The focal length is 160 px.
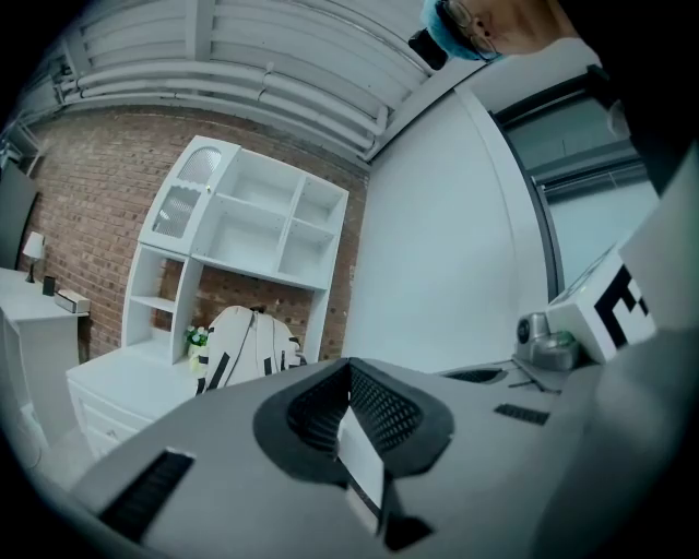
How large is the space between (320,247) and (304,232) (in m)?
0.187

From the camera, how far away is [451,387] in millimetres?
61

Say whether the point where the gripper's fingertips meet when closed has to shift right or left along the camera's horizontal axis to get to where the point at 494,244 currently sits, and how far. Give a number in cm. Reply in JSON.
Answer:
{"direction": "right", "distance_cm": 52.2}

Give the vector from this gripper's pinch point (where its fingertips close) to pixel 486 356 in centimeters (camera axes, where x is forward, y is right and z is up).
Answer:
(31.5, 45.0, -20.6)

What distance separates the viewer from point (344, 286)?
1.260 meters

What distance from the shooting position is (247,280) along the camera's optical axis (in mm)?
933

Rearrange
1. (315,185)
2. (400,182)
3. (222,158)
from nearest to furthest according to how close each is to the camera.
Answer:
(222,158), (315,185), (400,182)

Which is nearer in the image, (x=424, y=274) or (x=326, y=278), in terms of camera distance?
(x=424, y=274)

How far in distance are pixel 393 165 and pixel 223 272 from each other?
58.16 inches

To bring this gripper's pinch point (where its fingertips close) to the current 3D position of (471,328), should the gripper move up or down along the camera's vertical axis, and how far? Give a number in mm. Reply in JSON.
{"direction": "down", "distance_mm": 124}

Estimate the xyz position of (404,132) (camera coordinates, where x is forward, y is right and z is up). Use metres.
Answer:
(1.128, 0.491, 1.284)

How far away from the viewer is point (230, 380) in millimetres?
426

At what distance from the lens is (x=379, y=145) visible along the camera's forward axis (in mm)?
1182

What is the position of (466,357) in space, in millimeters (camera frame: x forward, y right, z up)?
(481, 420, -281)

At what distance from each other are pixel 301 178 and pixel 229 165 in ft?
1.330

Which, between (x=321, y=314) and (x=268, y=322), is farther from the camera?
(x=321, y=314)

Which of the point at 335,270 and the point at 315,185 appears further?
the point at 335,270

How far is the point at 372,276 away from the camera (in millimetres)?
1091

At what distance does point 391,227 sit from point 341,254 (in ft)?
1.442

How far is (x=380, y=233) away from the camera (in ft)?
3.707

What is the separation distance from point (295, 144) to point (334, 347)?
67.24 inches

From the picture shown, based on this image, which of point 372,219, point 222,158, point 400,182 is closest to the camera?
point 222,158

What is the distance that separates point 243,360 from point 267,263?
61.0cm

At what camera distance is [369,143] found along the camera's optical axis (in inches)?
45.28

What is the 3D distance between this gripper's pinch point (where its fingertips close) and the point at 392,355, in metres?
0.785

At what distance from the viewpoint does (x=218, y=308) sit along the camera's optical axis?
2.734 ft

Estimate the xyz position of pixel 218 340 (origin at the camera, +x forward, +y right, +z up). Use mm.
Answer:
(482, -464, -221)
